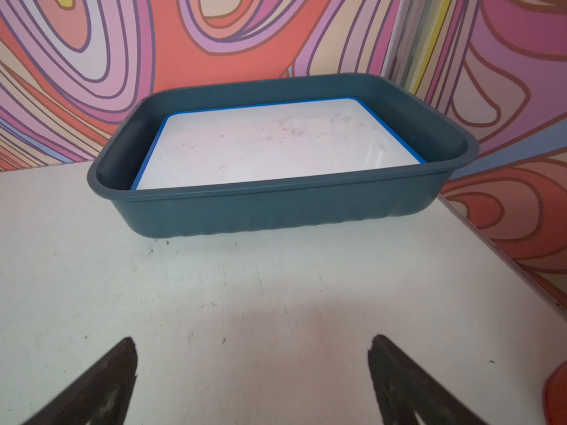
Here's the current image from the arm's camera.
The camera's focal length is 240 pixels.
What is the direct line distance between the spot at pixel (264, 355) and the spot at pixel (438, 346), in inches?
4.9 in

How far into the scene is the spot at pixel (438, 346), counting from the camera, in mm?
It's about 187 mm away.

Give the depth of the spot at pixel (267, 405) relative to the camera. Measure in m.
Somewhere near 0.153 m.

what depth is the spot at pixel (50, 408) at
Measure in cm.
I'd say 5.4 cm.

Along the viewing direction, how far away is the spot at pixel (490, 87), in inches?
Its depth is about 11.3 in.

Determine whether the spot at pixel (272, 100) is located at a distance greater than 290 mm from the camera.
Yep

